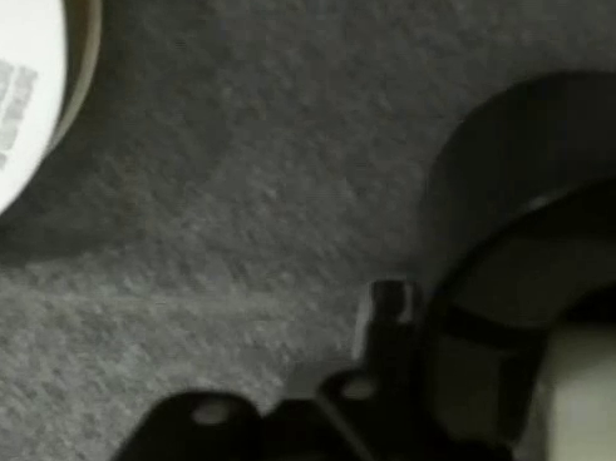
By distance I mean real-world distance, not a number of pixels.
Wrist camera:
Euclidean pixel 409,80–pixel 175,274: 0.064 meters
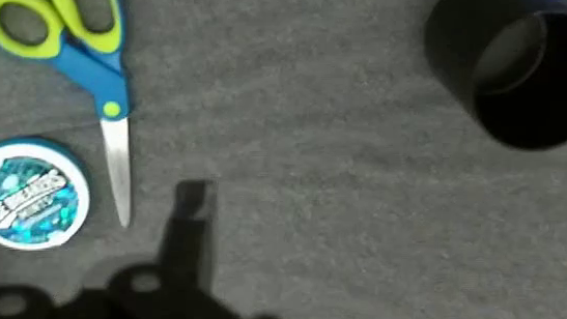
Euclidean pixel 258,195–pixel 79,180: 0.124 meters
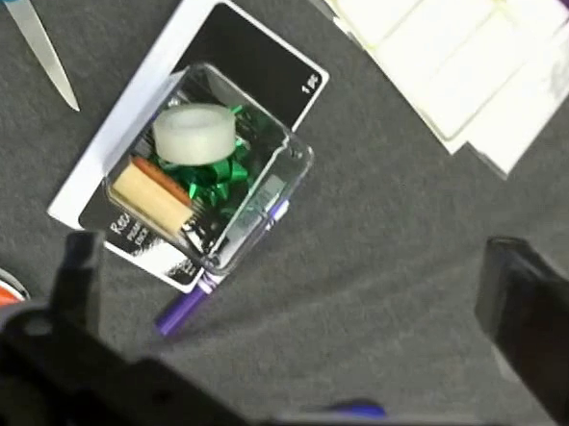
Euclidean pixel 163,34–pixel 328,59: 0.129 meters
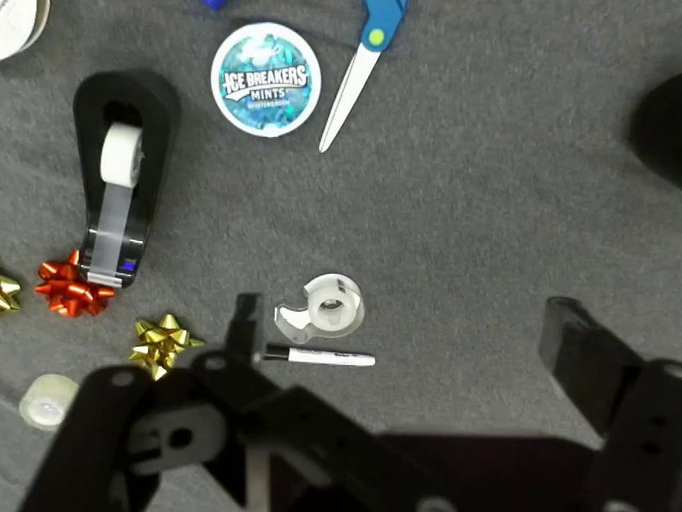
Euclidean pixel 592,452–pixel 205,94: 0.367 meters
